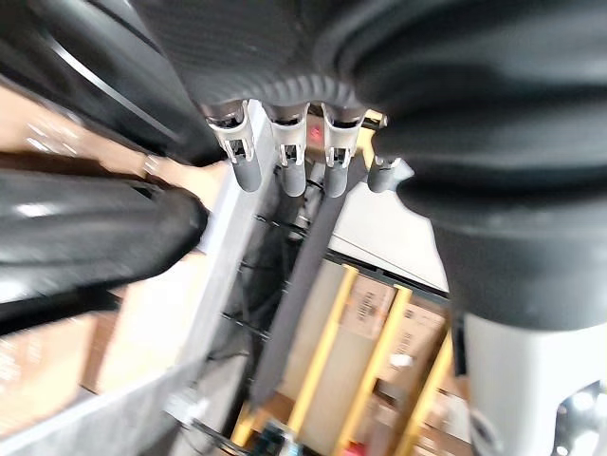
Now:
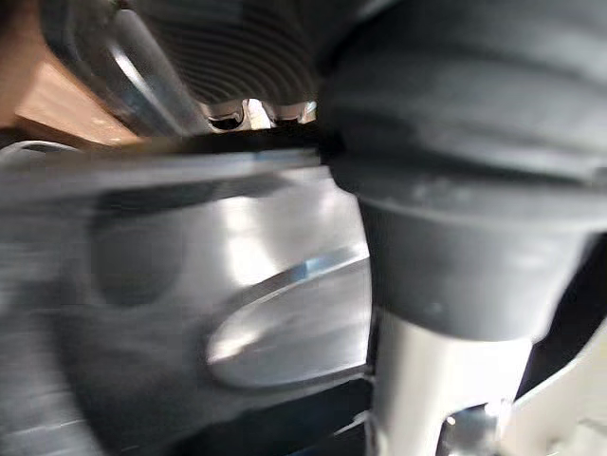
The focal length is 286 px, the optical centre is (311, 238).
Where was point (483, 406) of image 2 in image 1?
moved
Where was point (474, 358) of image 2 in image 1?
on the gripper
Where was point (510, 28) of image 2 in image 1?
moved
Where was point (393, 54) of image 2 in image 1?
on the gripper
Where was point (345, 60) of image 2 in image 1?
on the gripper
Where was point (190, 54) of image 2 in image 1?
on the gripper
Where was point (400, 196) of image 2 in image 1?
on the gripper
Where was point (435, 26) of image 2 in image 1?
on the gripper
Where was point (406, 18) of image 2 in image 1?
on the gripper
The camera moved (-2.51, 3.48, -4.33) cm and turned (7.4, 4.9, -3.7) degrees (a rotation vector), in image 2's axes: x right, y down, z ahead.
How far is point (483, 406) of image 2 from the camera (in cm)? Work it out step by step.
In image 1: it moved, so can't triangulate
Depth by eye ≈ 6.3 cm
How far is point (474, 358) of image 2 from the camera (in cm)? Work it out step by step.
In image 1: it moves with the camera, so can't triangulate
Depth by eye ≈ 5.8 cm
